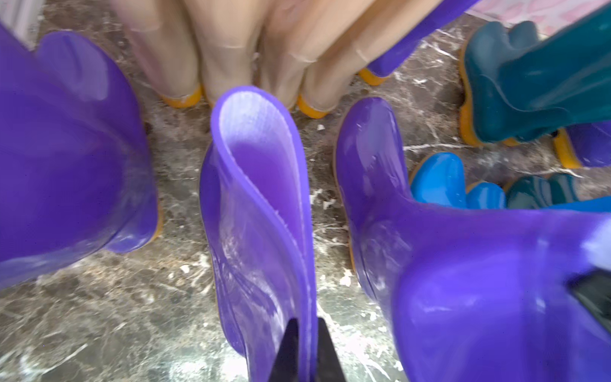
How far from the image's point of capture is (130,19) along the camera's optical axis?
0.180m

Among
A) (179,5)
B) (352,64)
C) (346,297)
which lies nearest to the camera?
(179,5)

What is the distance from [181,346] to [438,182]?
0.407m

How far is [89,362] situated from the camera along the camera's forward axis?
0.273 metres

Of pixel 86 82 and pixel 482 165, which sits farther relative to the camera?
pixel 482 165

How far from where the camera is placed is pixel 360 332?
0.363m

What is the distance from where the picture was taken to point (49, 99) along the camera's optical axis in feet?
0.403

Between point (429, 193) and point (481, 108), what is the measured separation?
185mm

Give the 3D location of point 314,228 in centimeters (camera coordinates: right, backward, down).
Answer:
(1.3, -36.6, 5.1)

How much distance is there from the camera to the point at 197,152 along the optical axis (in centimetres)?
33.5

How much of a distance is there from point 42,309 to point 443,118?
2.034ft

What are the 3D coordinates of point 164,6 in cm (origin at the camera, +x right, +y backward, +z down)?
(-10.1, -18.0, -12.5)

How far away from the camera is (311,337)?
0.254 feet

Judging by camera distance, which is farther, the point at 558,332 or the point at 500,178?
the point at 500,178

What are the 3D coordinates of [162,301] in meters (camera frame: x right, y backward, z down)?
(-0.169, -0.300, 0.122)

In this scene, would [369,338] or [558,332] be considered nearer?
[558,332]

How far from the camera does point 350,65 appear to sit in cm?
26.2

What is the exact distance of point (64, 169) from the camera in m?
0.123

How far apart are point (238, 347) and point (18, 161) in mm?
275

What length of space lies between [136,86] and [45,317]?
0.264 metres

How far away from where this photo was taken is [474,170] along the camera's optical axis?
1.538ft

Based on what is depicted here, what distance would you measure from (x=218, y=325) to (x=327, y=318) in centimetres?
14.4

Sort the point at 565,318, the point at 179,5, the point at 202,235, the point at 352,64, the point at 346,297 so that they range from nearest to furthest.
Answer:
the point at 565,318
the point at 179,5
the point at 352,64
the point at 202,235
the point at 346,297
